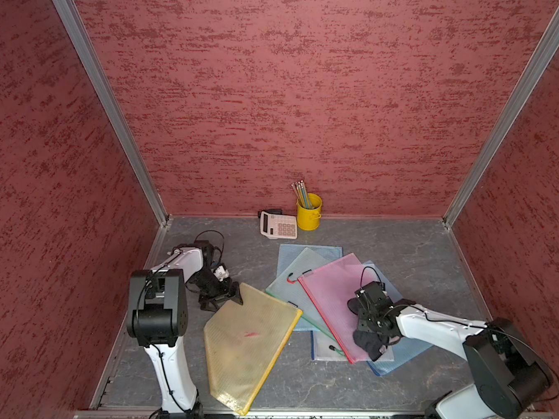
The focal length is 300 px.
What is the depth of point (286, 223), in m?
1.19
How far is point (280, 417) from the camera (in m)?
0.79
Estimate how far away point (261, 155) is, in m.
1.04
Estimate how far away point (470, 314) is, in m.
0.97
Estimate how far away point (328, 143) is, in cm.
99.3
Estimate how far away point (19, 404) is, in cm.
61.8
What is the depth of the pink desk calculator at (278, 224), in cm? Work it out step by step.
Actual span ≈ 15.0 cm
Edges: (259, 224), (297, 224)
Span in the image = 297 − 259 = 38 px
Depth = focal length × actual span / span in the image = 300 × 15.0 / 38 = 118.4 cm
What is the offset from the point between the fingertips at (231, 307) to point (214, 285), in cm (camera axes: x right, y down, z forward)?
-2.6, -8.6, -10.1
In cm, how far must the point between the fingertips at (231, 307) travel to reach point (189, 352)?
17.5
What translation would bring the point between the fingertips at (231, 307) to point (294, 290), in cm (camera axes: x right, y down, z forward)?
20.3, -4.9, 5.7
